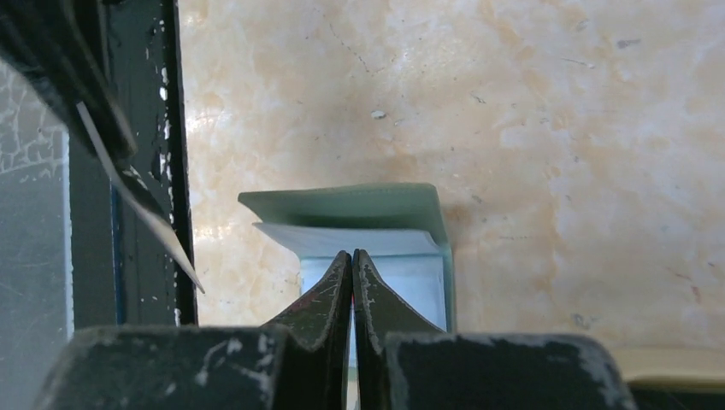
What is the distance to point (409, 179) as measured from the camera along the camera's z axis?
0.238m

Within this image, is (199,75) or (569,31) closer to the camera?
(569,31)

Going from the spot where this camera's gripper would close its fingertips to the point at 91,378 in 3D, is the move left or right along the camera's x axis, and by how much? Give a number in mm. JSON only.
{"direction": "left", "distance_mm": 19}

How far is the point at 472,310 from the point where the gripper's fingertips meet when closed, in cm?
10.8

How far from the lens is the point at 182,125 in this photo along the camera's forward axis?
0.307 m

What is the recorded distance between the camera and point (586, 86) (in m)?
0.207

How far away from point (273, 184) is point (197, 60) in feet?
0.428

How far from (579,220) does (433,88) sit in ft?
0.384

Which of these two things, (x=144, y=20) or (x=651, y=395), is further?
(x=144, y=20)

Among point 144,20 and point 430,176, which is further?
point 144,20

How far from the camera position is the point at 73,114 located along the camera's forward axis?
0.105m

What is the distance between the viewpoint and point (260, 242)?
27.4 centimetres

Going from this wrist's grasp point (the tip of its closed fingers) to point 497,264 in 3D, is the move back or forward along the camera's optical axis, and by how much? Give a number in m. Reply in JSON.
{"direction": "forward", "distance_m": 0.068}

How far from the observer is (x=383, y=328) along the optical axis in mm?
76

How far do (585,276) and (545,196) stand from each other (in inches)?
1.90

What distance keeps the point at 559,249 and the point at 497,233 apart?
0.113 ft

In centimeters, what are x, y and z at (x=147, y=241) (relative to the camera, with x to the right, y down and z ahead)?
(-18.1, 2.8, 30.8)

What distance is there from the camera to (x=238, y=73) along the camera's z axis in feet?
0.949

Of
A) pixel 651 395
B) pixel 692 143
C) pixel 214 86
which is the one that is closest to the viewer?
pixel 651 395

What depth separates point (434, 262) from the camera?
0.219m

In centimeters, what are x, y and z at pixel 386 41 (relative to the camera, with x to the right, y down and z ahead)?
(1.6, -11.2, 24.9)

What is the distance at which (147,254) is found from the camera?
308 millimetres

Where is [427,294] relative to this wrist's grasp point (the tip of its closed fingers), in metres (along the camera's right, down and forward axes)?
(0.042, 0.031, 0.070)

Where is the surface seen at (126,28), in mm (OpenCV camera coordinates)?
(-214, -162, 330)

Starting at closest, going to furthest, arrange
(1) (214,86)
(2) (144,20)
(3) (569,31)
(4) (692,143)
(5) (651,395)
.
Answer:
(5) (651,395)
(4) (692,143)
(3) (569,31)
(1) (214,86)
(2) (144,20)

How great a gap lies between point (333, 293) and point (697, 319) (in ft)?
0.653

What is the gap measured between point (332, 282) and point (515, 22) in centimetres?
20.2
